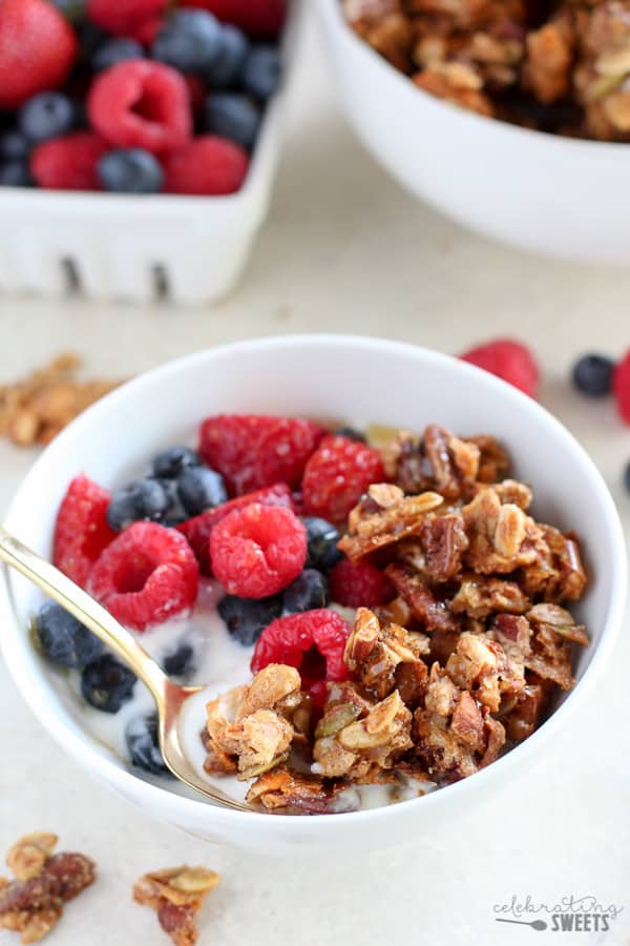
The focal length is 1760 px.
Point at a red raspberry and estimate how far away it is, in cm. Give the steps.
Location: (258, 449)
Edge pixels: (200, 449), (314, 449)
Apparent size = 314 - 200 = 114 px
True size ≈ 2.4 cm
Depth = focal length × true size / apparent size = 1760 × 2.4 / 114 = 37.1 cm
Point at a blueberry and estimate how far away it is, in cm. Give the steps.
Location: (189, 41)
Edge pixels: (152, 56), (221, 28)
Apparent size = √((221 - 152)² + (56 - 28)²) = 74 px
True size ≈ 1.8 cm
Depth = focal length × true size / apparent size = 1760 × 1.8 / 74 = 42.8 cm
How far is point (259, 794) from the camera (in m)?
0.309
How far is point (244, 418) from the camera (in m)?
0.366
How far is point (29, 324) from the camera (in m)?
0.450
